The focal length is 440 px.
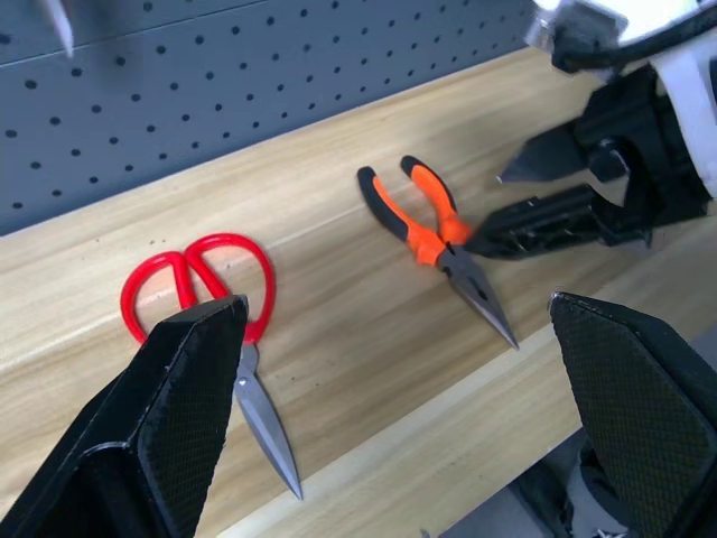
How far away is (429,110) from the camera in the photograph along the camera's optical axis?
38.9 centimetres

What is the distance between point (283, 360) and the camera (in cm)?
25.8

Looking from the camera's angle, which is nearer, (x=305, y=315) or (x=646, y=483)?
(x=646, y=483)

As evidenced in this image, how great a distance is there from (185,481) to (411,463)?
184 millimetres

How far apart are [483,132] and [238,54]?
20.8 cm

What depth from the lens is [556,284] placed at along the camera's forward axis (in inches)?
11.60

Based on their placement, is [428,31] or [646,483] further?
[428,31]

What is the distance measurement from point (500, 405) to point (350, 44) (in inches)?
11.93

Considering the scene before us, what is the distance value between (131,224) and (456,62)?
0.34 meters

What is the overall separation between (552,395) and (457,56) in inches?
13.47

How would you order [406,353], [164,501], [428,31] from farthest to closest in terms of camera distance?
[428,31]
[406,353]
[164,501]

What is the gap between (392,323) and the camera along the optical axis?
10.82 inches

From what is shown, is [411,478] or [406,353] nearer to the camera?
[411,478]

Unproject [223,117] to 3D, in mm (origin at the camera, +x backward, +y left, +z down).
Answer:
(-350, 105, -124)

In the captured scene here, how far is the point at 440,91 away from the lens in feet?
1.32

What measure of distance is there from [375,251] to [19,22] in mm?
243

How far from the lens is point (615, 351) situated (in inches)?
3.09

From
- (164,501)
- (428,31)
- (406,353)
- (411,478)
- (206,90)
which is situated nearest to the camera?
(164,501)

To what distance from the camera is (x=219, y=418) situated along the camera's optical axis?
8.4 cm

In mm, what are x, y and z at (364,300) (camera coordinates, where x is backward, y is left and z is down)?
(-283, -6, 19)

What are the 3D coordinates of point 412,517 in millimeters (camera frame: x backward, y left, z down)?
(-218, -29, 123)

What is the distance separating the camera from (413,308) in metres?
0.28

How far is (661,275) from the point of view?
11.90 inches
